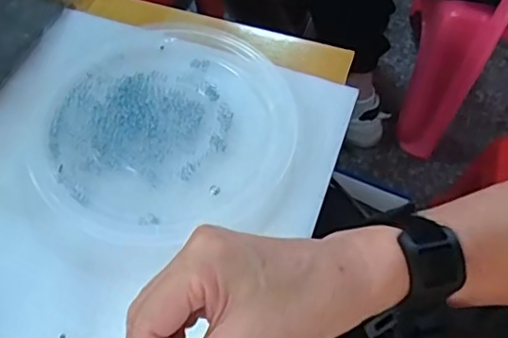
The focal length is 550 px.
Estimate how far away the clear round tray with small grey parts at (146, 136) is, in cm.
52.5
